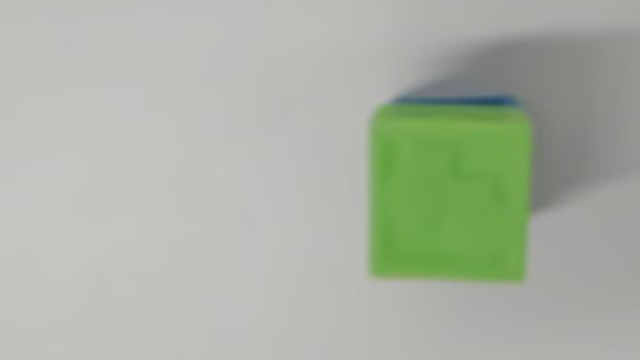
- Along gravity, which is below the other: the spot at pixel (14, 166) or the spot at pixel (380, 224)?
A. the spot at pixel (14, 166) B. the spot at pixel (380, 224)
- A. the spot at pixel (14, 166)
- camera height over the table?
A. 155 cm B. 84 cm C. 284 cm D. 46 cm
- D. 46 cm
